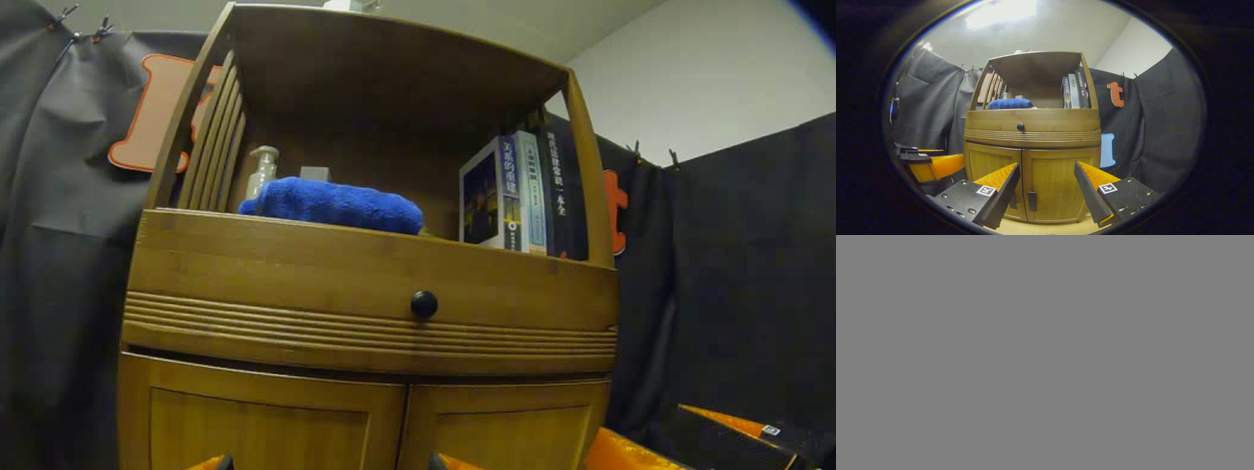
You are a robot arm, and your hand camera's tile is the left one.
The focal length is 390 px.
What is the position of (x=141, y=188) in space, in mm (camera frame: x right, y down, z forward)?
(-510, -117, 590)

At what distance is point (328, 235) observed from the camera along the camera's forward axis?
33.4 cm

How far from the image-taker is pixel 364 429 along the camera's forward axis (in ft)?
0.99

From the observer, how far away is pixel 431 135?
0.82m

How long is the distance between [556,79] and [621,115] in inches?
41.88

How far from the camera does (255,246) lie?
312 mm

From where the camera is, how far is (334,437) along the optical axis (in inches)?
11.49

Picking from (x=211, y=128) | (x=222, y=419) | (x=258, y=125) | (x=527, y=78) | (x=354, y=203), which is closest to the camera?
(x=222, y=419)

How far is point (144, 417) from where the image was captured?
0.23 m

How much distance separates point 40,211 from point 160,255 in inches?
18.02

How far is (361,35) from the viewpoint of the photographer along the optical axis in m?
0.54

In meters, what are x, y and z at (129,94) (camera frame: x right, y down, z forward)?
(-0.600, -0.386, 0.621)

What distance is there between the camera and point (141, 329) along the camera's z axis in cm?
25.6

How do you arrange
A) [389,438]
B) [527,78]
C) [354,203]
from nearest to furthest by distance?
1. [389,438]
2. [354,203]
3. [527,78]

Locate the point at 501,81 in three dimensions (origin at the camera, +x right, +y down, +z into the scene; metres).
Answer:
(0.162, -0.311, 0.630)

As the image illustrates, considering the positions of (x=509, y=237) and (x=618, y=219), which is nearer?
(x=509, y=237)

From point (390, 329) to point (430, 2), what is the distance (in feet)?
6.30

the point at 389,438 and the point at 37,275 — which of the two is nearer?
the point at 389,438

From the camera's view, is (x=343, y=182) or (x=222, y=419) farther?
(x=343, y=182)

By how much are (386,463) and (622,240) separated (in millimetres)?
878

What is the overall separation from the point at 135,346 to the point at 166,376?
4.3cm

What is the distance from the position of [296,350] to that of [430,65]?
1.834 ft

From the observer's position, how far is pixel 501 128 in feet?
2.50
